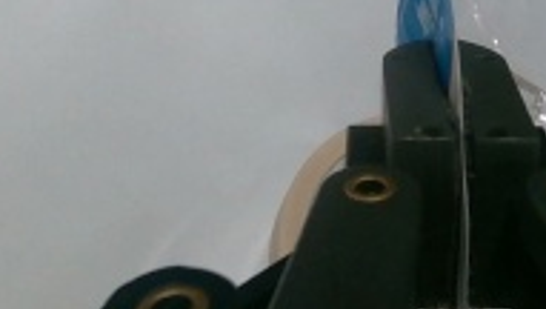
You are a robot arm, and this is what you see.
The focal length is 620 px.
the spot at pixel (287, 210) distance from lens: 16.5 centimetres
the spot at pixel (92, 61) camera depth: 27.7 centimetres
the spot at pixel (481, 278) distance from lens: 8.7 centimetres
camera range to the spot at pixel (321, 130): 27.7 centimetres
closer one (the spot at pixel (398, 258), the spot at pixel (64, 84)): the spot at pixel (398, 258)
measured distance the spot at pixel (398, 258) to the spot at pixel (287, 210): 9.9 centimetres
